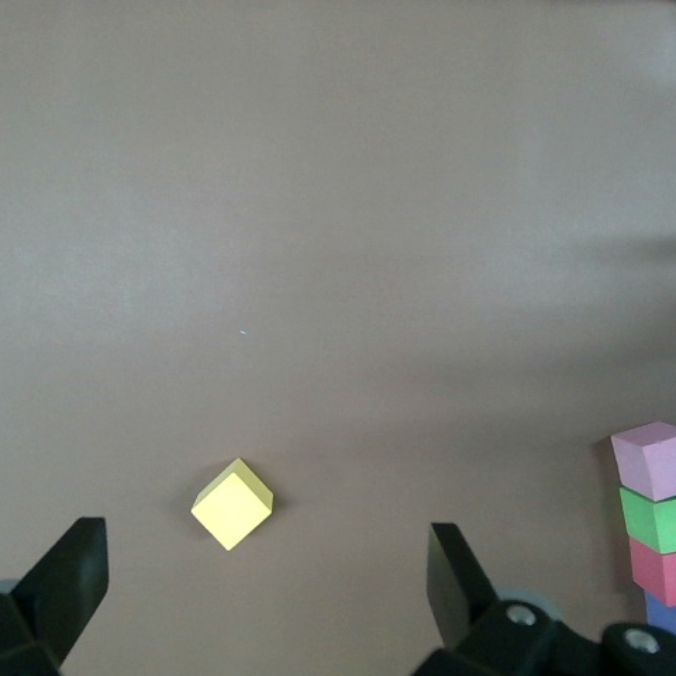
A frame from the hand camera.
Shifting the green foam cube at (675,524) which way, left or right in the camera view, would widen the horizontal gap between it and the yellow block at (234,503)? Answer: Right.
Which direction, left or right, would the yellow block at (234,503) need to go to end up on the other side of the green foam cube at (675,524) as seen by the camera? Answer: Right.
